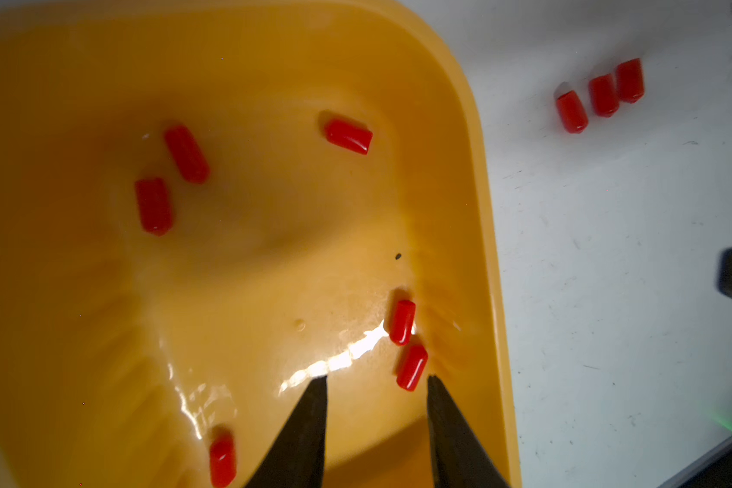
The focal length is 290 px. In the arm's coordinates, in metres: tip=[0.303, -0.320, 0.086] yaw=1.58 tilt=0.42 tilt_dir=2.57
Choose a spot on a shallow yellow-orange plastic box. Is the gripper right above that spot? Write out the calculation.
Shallow yellow-orange plastic box: pixel (140, 343)
Spot straight below the gripper: (347, 308)
Offset right in the image ≈ -0.100 m
Offset up in the image ≈ -0.006 m
Image right, in the arm's axes = (cos(yaw), sin(yaw)) = (cos(1.58), sin(1.58)) = (-0.009, 1.000)
Image up, in the arm's axes = (-sin(yaw), cos(yaw)) = (-1.000, -0.009)
Move = offset right · image right + offset up · image up = -0.100 · (-0.009, 1.000) + (-0.006) · (-1.000, -0.009) = (0.007, -0.100) m
Target = tip + move = (0.303, -0.320) + (0.007, -0.100) = (0.310, -0.420) m
Distance to move = √(0.007² + (-0.100)²) = 0.100 m
Lined up (within 0.02 m)? 0.100 ≥ 0.02, so no
